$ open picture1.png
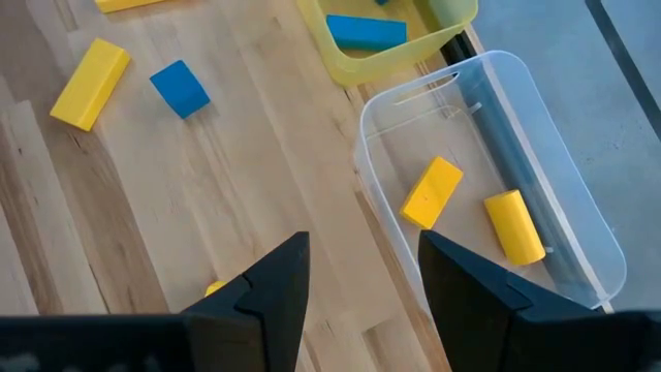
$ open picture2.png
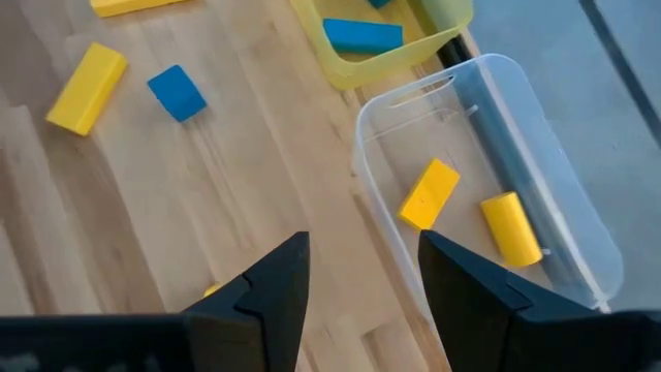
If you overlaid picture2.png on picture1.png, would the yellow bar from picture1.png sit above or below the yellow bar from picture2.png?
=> Below
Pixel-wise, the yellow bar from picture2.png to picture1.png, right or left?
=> Right
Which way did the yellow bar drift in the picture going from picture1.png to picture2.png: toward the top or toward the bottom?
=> Toward the top
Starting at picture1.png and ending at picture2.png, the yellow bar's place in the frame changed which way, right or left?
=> Left
